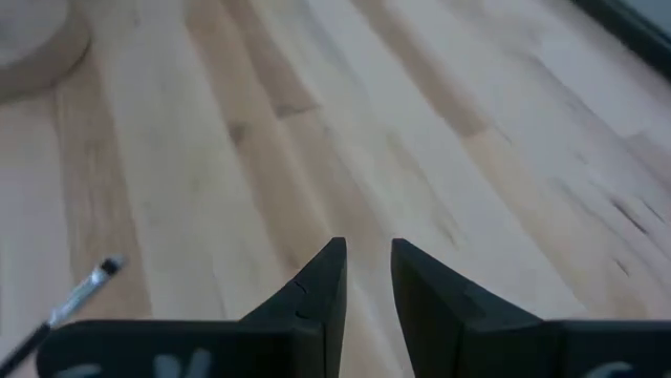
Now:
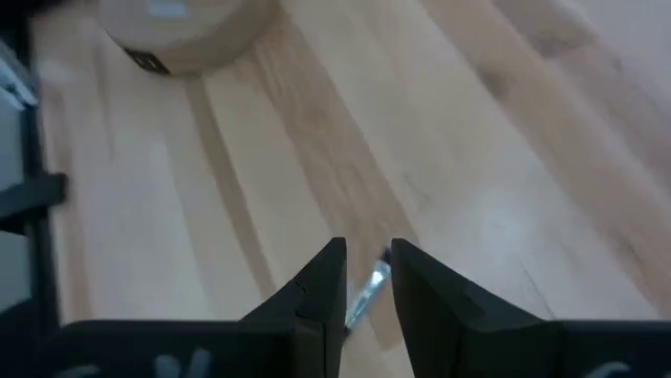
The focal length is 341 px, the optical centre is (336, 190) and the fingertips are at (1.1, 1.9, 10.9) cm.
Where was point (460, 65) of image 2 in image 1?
[216, 118]
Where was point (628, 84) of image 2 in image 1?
[328, 142]
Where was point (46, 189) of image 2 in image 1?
out of view
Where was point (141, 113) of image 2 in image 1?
out of view
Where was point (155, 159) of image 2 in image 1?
out of view
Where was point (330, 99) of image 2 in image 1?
[107, 133]
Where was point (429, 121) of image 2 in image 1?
[178, 158]
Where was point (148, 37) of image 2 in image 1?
out of view
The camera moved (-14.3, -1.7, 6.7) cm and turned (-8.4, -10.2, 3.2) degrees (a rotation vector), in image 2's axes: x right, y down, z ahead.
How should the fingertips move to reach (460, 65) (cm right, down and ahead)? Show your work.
In image 1: (216, 118)
Lens distortion: small
Without the rotation = (216, 118) rotated by (8.4, 10.2, -3.2) degrees = (272, 74)
Parallax in x = 272 - 460 = -188 px
Pixels from centre = 272 - 336 = -64 px
Depth = (focal length × move right - pixels from centre × move ahead) / parallax = (341 × (-14.3) - (-64) × 6.7) / (-188) = (-4876.3 - (-428.8)) / (-188) = -4447.5 / (-188) = 23.7 cm
Right of the camera = (x - centre x) × depth / focal length = (460 - 336) × 23.7 / 341 = 8.6 cm
Down from the camera = (y - centre y) × depth / focal length = (65 - 190) × 23.7 / 341 = -8.7 cm
From the fingertips = (right, down, depth) - fingertips = (8.6, -8.7, 23.7) - (1.1, 1.9, 10.9) = (7.5, -10.6, 12.8) cm
Would the fingertips close on that exact spot? no
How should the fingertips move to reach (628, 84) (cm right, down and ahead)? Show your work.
In image 1: (328, 142)
Lens distortion: small
Without the rotation = (328, 142) rotated by (8.4, 10.2, -3.2) degrees = (386, 87)
Parallax in x = 386 - 628 = -242 px
Pixels from centre = 386 - 336 = 50 px
Depth = (focal length × move right - pixels from centre × move ahead) / parallax = (341 × (-14.3) - 50 × 6.7) / (-242) = (-4876.3 - 335) / (-242) = -5211.3 / (-242) = 21.5 cm
Right of the camera ≈ 18.6 cm
Down from the camera ≈ -6.8 cm
From the fingertips = (right, down, depth) - fingertips = (18.6, -6.8, 21.5) - (1.1, 1.9, 10.9) = (17.5, -8.7, 10.6) cm
Would the fingertips close on that exact spot? no
